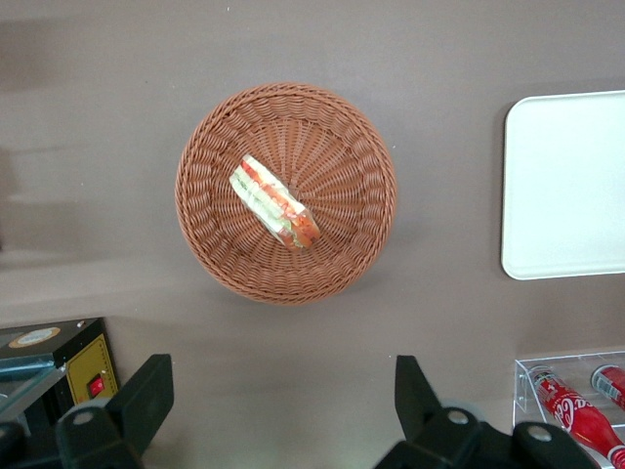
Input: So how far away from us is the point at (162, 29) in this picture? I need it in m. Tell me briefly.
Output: In camera coordinates, the point at (162, 29) has a depth of 0.507 meters.
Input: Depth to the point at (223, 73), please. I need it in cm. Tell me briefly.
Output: In camera coordinates, the point at (223, 73) has a depth of 51.8 centimeters.
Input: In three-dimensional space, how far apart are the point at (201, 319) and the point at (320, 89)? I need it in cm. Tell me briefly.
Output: The Euclidean distance from the point at (201, 319) to the point at (320, 89) measures 38.1 centimeters.
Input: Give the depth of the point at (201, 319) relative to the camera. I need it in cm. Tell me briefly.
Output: The estimated depth of the point at (201, 319) from the camera is 59.1 centimeters.
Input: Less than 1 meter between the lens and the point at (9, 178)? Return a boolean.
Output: true
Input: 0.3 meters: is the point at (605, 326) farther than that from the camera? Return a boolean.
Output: true
